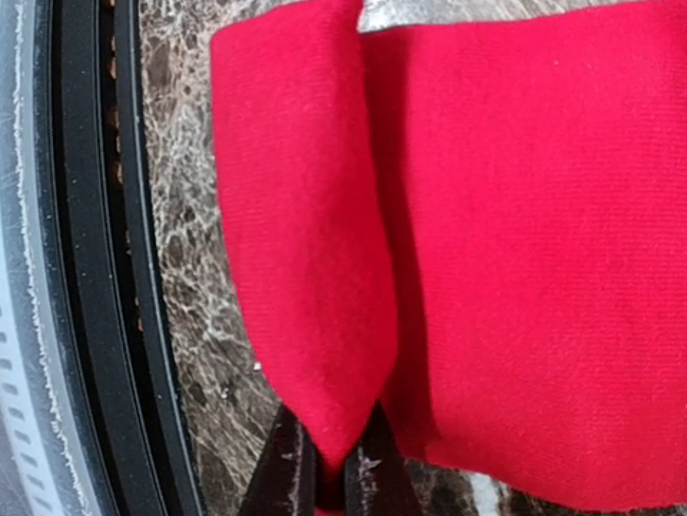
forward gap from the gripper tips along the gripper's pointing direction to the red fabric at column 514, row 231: 6 mm.
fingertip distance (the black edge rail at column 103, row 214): 90 mm.
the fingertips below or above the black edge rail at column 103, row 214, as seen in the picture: Below.
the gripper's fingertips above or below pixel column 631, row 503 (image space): Above.
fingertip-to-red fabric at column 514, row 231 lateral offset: 25 mm right.
